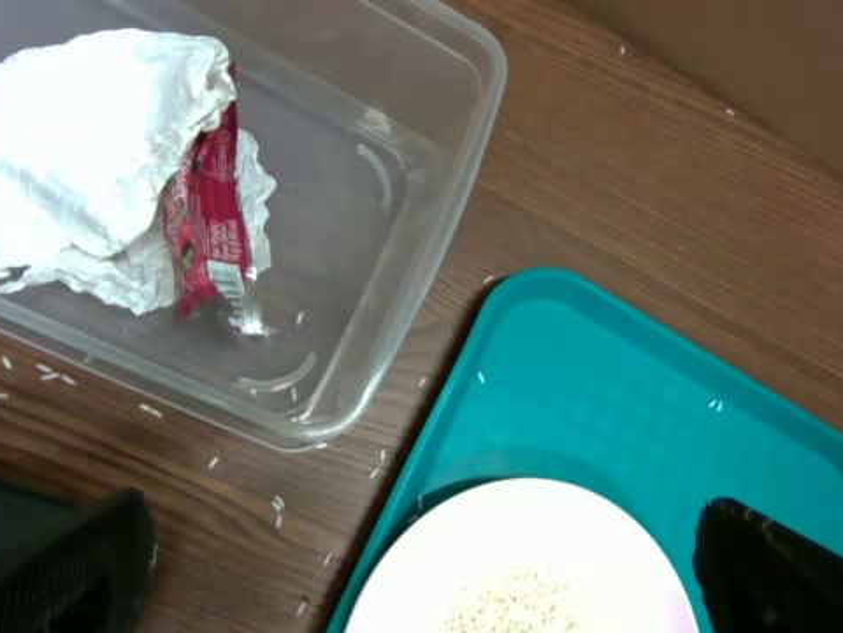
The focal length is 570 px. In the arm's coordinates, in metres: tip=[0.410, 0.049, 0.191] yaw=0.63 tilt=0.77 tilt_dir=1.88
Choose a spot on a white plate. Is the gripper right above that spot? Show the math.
White plate: pixel (524, 526)
Where the gripper would land: (306, 488)
Gap right in the image: about 0.108 m
Gap up in the image: about -0.018 m
Image right, in the arm's axes = (cos(yaw), sin(yaw)) = (cos(0.63), sin(0.63)) = (0.808, 0.589)
Image up, in the arm's axes = (-sin(yaw), cos(yaw)) = (-0.589, 0.808)
Move = gap right * image right + gap up * image up = 0.108 * (0.808, 0.589) + (-0.018) * (-0.589, 0.808) = (0.098, 0.049) m
New position = tip + move = (0.410, 0.049) + (0.098, 0.049) = (0.508, 0.098) m
Length of the move = sqrt(0.098^2 + 0.049^2) = 0.110 m
Lined up (within 0.02 m)? 0.110 >= 0.02, so no
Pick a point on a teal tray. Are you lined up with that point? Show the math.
Teal tray: pixel (587, 412)
Where the gripper would land: (306, 488)
Gap right in the image: about 0.156 m
Gap up in the image: about 0.042 m
Image right, in the arm's axes = (cos(yaw), sin(yaw)) = (cos(0.63), sin(0.63)) = (0.808, 0.589)
Image up, in the arm's axes = (-sin(yaw), cos(yaw)) = (-0.589, 0.808)
Move = gap right * image right + gap up * image up = 0.156 * (0.808, 0.589) + 0.042 * (-0.589, 0.808) = (0.101, 0.126) m
New position = tip + move = (0.410, 0.049) + (0.101, 0.126) = (0.511, 0.175) m
Length of the move = sqrt(0.101^2 + 0.126^2) = 0.161 m
Lined up (within 0.02 m)? 0.161 >= 0.02, so no
